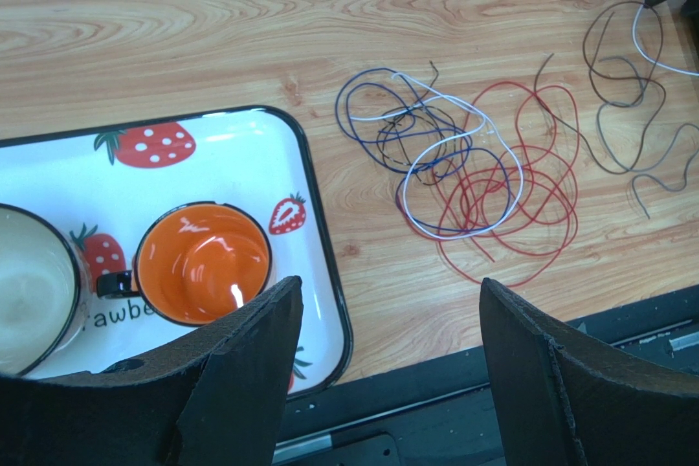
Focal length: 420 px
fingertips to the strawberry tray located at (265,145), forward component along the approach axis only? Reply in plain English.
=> Projected onto the approach axis, the distance from the fingertips to the strawberry tray comes to 23.8 centimeters.
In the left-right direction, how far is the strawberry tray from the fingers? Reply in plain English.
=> The left-right offset of the strawberry tray with respect to the end effector is 12.2 centimeters to the left.
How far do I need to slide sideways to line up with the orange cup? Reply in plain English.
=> To be in line with the orange cup, the fingertips should slide 15.9 centimeters to the left.
